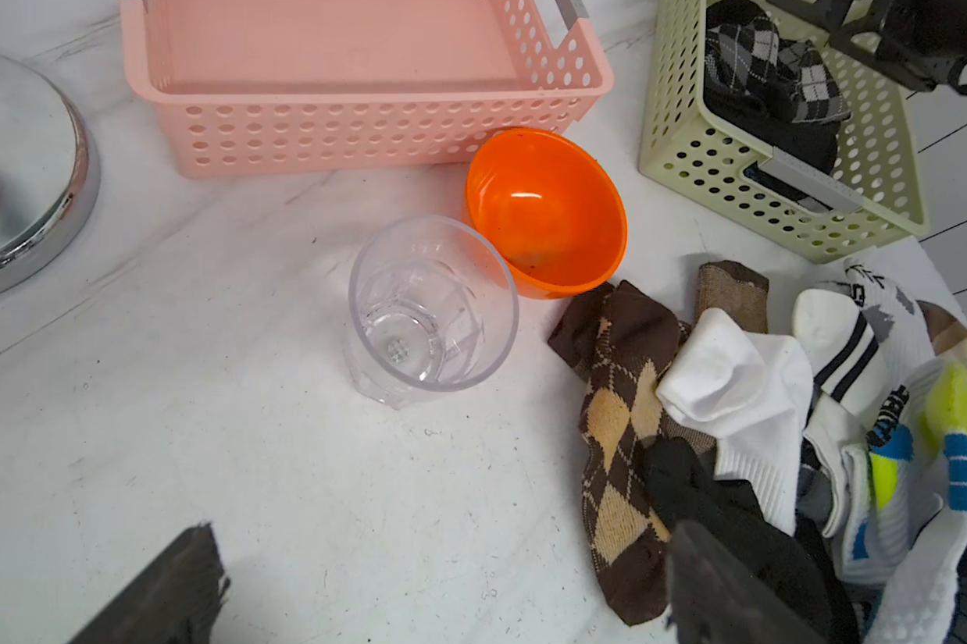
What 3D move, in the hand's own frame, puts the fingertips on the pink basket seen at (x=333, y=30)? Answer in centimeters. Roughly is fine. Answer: 7 to the left, 5 up and 37 forward
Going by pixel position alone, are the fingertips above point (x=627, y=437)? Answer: no
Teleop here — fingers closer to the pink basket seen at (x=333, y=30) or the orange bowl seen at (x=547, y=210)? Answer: orange bowl
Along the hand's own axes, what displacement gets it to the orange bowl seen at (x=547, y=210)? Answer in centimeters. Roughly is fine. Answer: 9 to the right, 6 down and 28 forward
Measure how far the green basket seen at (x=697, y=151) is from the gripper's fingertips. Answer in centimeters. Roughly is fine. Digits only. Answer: 39
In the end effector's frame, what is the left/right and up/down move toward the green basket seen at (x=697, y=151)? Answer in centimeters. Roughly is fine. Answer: 21 to the right and 3 down
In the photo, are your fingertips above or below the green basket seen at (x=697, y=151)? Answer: below
